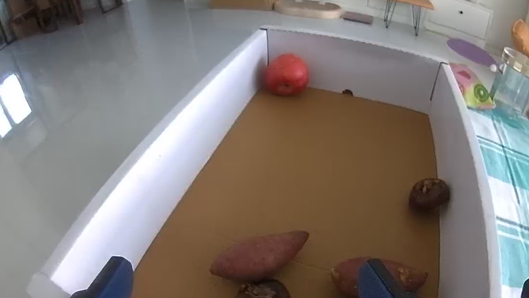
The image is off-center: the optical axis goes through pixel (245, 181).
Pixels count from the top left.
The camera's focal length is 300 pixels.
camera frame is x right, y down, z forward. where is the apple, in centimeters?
[6.3, -14.9, 42.2]

